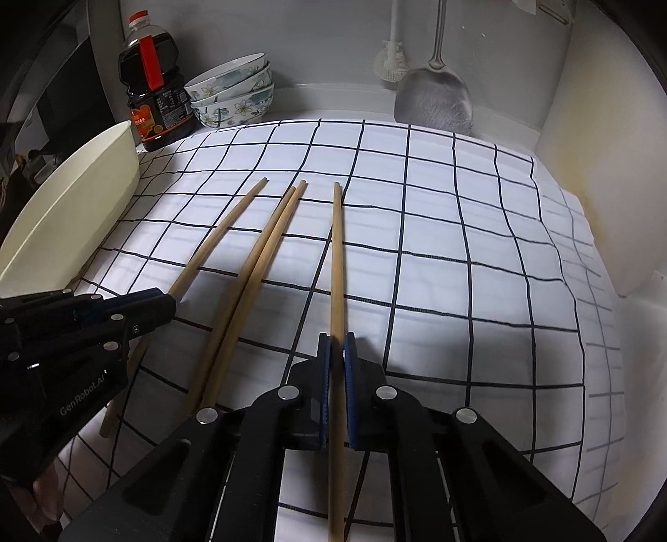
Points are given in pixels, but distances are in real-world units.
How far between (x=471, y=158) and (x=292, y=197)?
0.18m

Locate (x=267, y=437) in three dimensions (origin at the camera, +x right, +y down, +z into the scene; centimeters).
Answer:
(-1.7, 3.9, 5.6)

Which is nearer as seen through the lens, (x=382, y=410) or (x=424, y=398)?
(x=382, y=410)

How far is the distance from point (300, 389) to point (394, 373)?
0.208 feet

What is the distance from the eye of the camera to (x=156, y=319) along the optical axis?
0.12 meters

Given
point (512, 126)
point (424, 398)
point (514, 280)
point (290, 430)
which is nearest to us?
point (290, 430)

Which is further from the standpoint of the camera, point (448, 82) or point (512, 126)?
point (512, 126)

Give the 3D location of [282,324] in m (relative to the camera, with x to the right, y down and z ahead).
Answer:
(-0.029, 0.022, 0.139)

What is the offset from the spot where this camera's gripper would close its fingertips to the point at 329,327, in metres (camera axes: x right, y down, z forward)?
(-0.004, -0.014, 0.008)

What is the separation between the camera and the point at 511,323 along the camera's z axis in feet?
0.43

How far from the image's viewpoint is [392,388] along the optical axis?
7.8 centimetres

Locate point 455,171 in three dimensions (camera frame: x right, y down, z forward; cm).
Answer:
(11.4, -10.8, 20.8)

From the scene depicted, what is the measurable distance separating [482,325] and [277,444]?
0.13 m

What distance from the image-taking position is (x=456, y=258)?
15.9cm

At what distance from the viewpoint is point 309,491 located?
0.09m

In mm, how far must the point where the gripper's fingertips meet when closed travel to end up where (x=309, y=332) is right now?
20

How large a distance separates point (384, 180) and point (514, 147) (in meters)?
0.28

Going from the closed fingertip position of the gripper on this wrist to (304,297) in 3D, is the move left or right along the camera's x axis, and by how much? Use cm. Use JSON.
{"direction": "left", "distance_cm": 1.9}

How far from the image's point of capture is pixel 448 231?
0.568 feet

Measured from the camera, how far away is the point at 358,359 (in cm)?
9.8

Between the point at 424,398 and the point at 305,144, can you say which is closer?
the point at 424,398

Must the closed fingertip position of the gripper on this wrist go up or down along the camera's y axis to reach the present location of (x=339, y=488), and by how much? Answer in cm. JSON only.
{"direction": "down", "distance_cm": 5.6}

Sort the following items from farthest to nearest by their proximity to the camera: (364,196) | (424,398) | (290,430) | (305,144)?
(305,144) > (364,196) > (424,398) > (290,430)

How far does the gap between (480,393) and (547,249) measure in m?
0.14

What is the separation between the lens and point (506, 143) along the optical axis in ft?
0.94

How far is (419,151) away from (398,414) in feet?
0.77

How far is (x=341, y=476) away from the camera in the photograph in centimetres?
9.4
